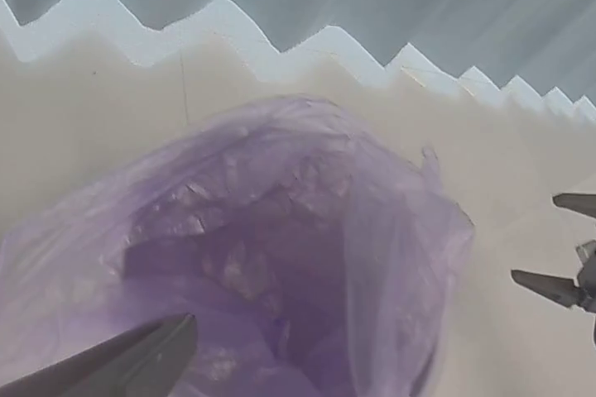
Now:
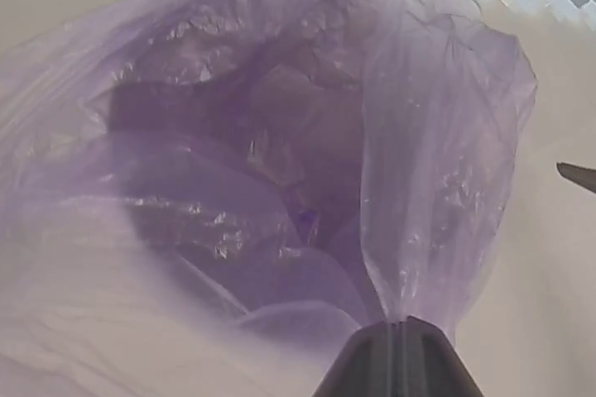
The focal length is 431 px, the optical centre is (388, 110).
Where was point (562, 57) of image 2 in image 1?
[524, 146]
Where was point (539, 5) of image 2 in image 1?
[504, 96]
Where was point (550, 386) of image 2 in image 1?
out of view
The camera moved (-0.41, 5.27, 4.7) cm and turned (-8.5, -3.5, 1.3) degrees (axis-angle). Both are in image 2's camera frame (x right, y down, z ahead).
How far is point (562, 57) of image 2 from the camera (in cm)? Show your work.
Match in image 1: (524, 146)
Lens distortion: too large to triangulate
Depth by eye ≈ 95.0 cm
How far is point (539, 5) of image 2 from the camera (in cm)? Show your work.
Match in image 1: (504, 96)
Lens distortion: too large to triangulate
Depth by eye ≈ 101.0 cm
